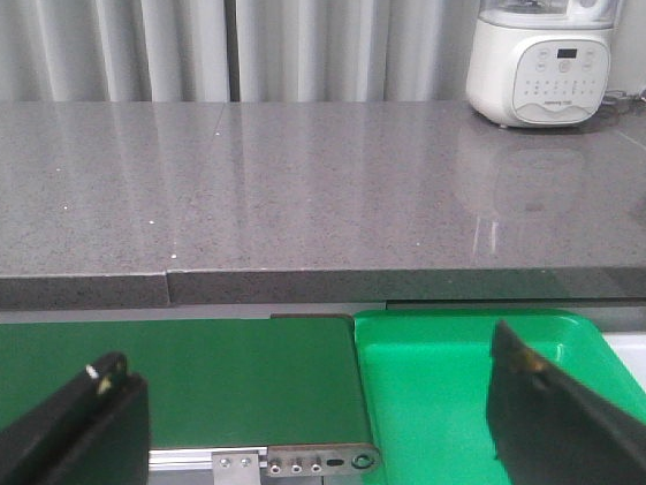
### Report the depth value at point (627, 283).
0.606m

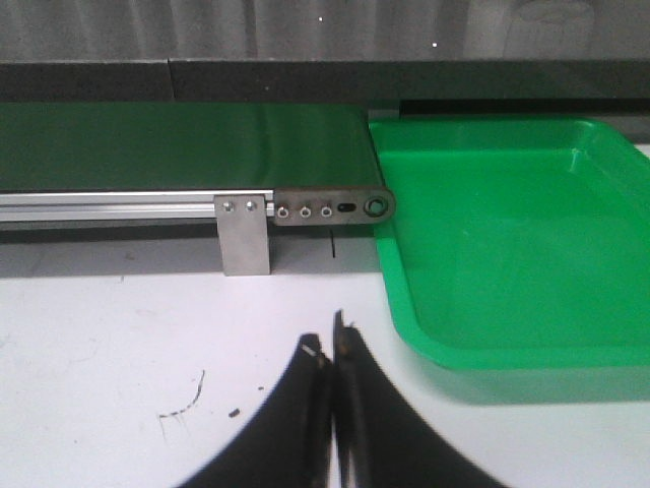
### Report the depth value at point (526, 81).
0.496m

